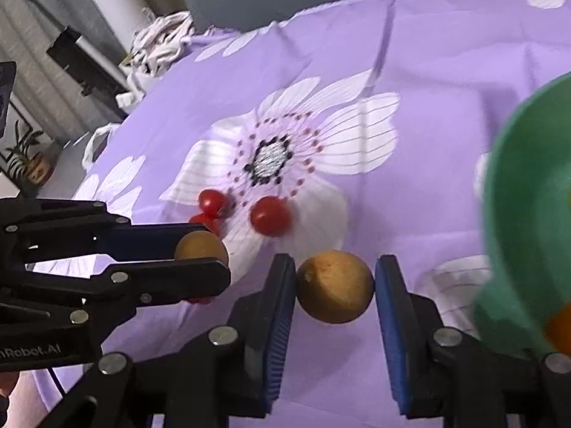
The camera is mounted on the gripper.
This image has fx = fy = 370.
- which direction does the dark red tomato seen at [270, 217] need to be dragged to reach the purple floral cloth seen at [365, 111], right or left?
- right
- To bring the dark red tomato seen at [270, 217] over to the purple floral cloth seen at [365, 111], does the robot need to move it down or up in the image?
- up
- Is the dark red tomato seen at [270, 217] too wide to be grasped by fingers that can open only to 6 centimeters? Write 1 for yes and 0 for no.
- 0
